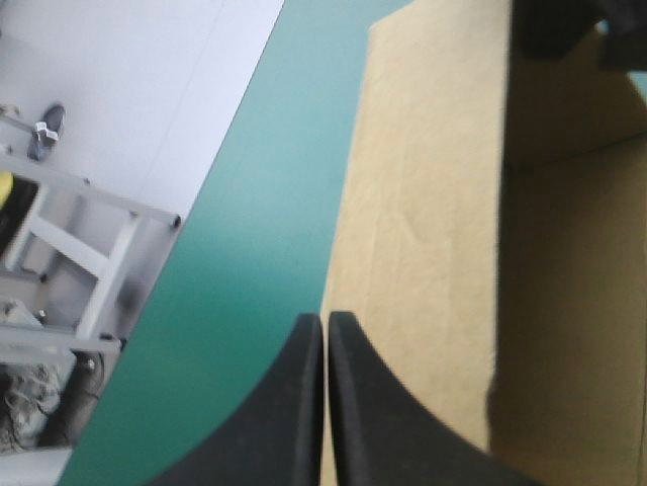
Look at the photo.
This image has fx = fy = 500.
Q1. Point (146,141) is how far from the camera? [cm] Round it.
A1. 240 cm.

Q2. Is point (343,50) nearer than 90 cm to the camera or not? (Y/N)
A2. Y.

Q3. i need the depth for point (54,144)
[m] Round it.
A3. 3.06 m.

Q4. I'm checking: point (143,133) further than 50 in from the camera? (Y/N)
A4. Y.

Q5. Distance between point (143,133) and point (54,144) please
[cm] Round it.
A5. 98 cm.

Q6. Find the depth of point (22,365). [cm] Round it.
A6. 200 cm.

